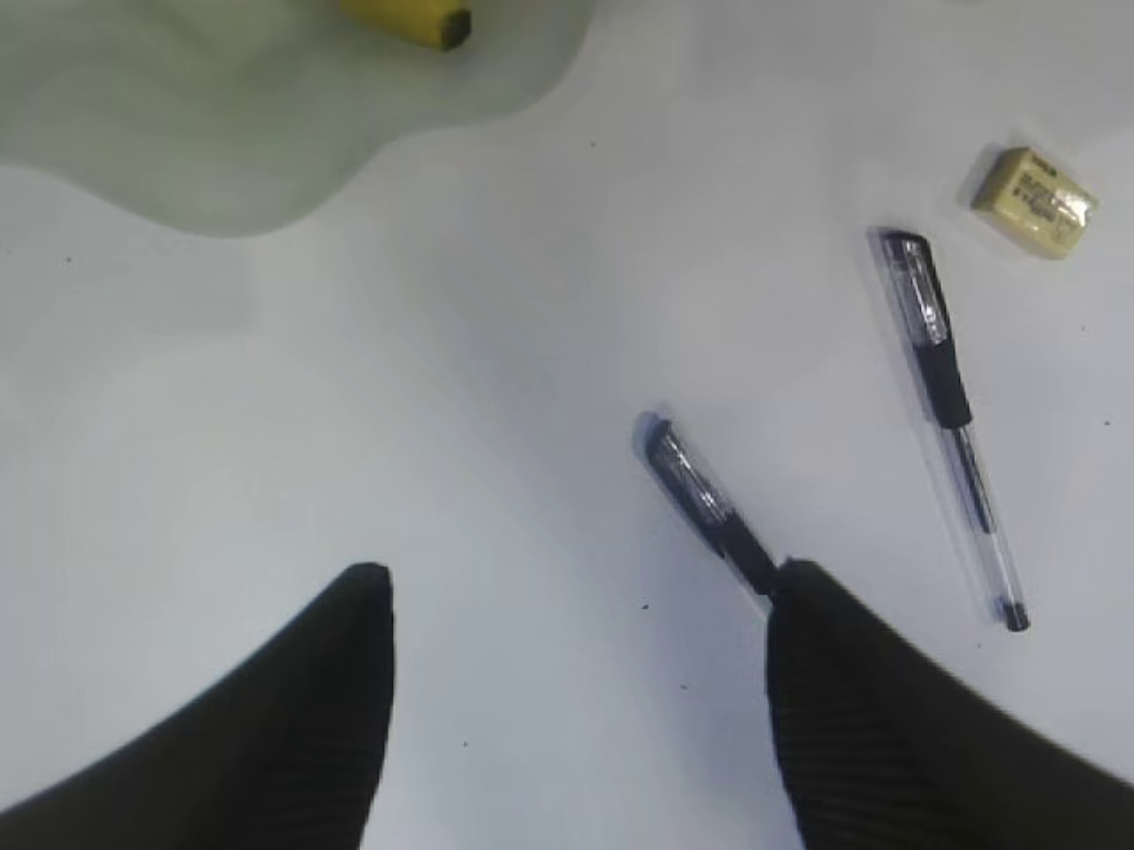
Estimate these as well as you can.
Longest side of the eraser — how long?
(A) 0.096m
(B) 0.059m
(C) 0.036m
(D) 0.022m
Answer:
C
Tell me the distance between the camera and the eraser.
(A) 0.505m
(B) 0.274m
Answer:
B
